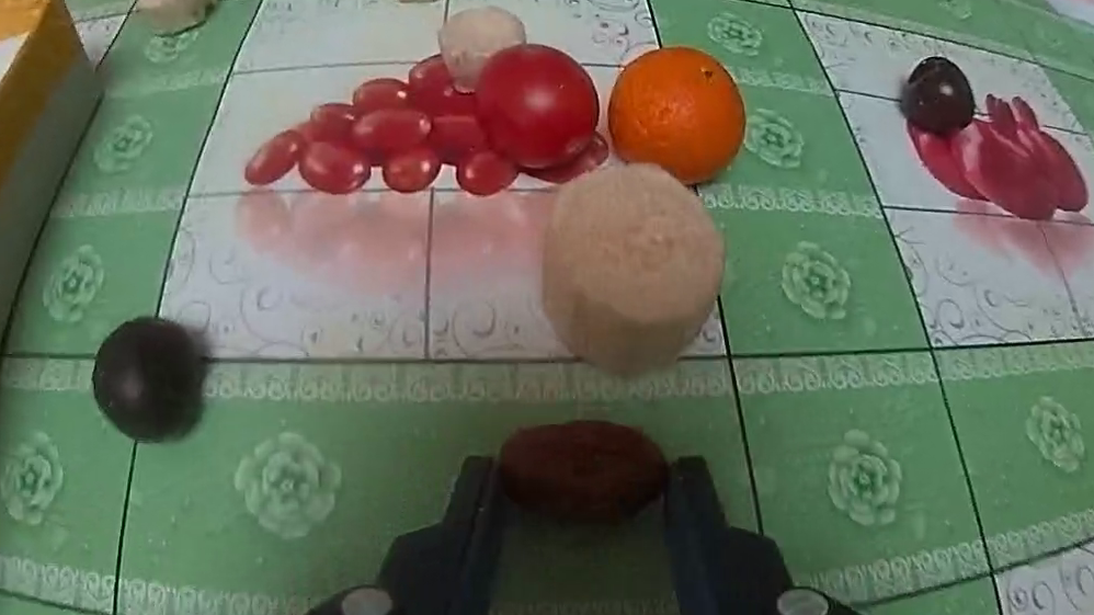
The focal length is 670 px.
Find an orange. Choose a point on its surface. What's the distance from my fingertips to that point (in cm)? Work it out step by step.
Where the fingertips would meet: pixel (579, 478), depth: about 13.1 cm
Orange: pixel (673, 103), depth: about 15.2 cm
Ahead = object depth - fingertip depth = 15.2 - 13.1 = 2.1 cm
Right of the fingertips: about 2.2 cm
Down from the fingertips: about -8.1 cm
Straight-line distance = sqrt(ahead^2 + right^2 + down^2) = sqrt(2.1^2 + 2.2^2 + (-8.1)^2) = 8.7 cm
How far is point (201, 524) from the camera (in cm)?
11.6
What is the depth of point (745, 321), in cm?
15.5
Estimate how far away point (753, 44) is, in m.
0.211
